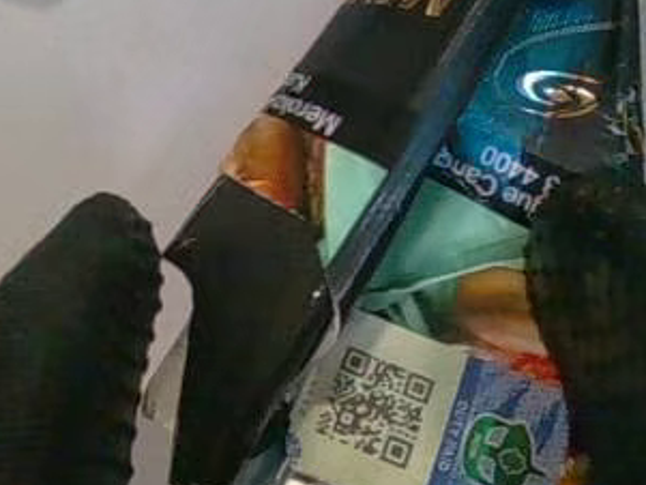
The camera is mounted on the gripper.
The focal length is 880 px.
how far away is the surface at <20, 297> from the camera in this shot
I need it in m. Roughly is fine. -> ~0.08 m.
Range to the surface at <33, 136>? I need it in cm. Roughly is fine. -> ~16 cm.
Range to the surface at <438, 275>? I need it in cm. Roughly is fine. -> ~10 cm.
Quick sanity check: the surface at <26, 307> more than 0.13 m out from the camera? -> No.
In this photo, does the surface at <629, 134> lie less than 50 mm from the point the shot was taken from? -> No.
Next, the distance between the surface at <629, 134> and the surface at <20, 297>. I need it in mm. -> ~73 mm.
